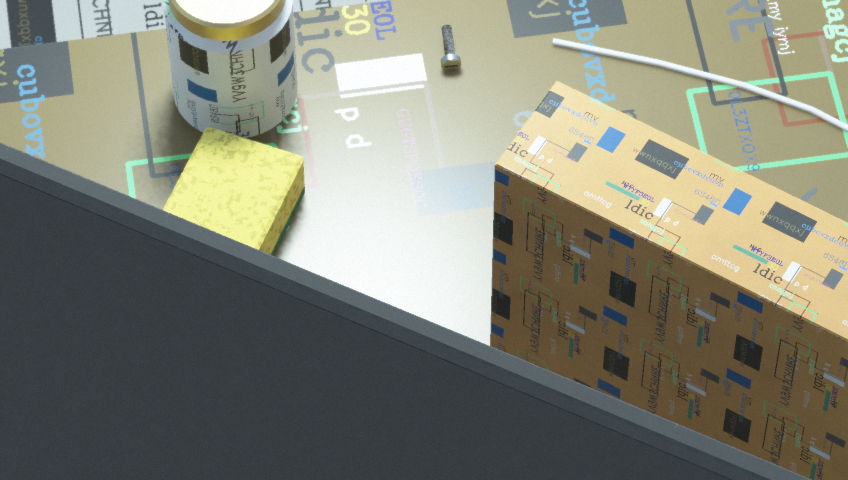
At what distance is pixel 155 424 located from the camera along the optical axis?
4.474 ft

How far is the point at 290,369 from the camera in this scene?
1.271 m

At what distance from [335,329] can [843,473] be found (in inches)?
13.56

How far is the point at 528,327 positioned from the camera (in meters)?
1.542

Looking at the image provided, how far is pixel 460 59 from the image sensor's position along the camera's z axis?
1856mm

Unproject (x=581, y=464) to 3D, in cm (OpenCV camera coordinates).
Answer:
(5.8, 8.3, 122.3)

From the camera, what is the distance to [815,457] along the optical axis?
1486mm

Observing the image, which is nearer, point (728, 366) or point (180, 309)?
point (180, 309)

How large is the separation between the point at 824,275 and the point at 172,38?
1.611 feet

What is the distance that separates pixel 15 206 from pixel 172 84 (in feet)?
1.867

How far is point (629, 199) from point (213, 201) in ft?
1.277

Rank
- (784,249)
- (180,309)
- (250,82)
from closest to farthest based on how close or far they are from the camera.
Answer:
(180,309), (784,249), (250,82)

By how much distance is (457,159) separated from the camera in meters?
1.827

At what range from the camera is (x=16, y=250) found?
4.261ft

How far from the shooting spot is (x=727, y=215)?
1435mm

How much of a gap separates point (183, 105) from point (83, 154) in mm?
62

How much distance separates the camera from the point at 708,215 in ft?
4.707

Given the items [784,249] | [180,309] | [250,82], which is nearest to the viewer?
[180,309]

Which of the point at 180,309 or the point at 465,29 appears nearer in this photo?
the point at 180,309

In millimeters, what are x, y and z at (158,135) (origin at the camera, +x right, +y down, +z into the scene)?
(-148, -58, 1837)

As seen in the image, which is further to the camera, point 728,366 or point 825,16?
point 825,16

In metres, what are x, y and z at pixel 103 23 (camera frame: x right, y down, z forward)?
(-0.275, -0.186, 2.836)

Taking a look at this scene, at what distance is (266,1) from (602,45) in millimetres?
218
